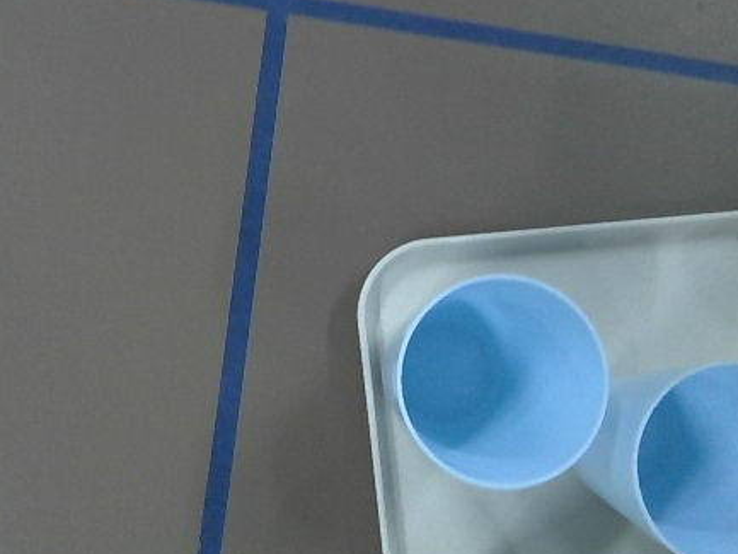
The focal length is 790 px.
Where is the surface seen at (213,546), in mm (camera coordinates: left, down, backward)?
(68, 118, -340)

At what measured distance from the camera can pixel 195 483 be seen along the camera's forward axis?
1.120 ft

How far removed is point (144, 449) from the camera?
339 millimetres

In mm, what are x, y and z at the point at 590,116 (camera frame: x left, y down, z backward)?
(-105, -76, -388)

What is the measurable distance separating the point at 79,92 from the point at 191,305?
108 millimetres

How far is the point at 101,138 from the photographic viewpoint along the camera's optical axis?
0.347 meters

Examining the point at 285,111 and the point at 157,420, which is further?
the point at 285,111

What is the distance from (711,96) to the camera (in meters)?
0.400

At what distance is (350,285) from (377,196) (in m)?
0.043

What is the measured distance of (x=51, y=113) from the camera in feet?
1.131

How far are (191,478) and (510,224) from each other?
0.610ft

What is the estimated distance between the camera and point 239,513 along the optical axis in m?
0.343

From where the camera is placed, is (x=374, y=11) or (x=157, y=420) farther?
(x=374, y=11)

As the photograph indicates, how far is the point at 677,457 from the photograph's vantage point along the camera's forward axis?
0.369 metres

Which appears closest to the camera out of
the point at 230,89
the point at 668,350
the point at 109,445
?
the point at 109,445

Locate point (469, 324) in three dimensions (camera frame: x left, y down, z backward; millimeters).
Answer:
(-45, 21, -357)

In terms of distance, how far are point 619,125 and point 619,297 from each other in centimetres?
8.3

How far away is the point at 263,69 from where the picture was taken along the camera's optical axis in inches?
14.29

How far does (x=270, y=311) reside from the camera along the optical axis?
354 mm

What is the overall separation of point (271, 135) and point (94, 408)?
0.145 meters

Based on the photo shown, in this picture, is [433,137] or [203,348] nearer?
[203,348]

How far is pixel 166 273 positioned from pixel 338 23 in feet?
0.462

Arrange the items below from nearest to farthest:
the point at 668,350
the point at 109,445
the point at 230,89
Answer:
the point at 109,445, the point at 230,89, the point at 668,350
